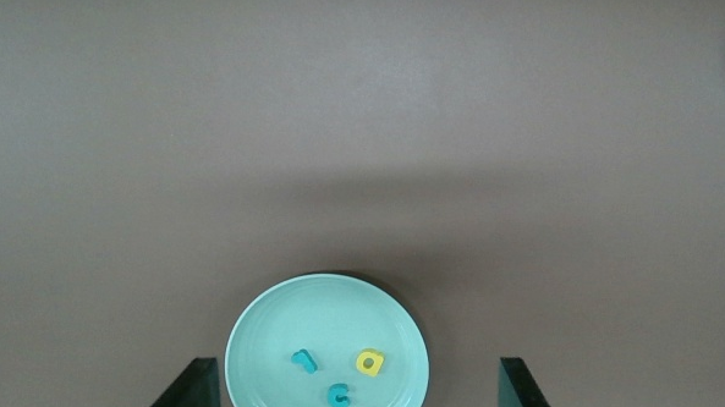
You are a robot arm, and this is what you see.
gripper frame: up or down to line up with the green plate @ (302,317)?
Down.

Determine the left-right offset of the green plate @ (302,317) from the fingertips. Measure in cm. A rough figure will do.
8 centimeters to the left.

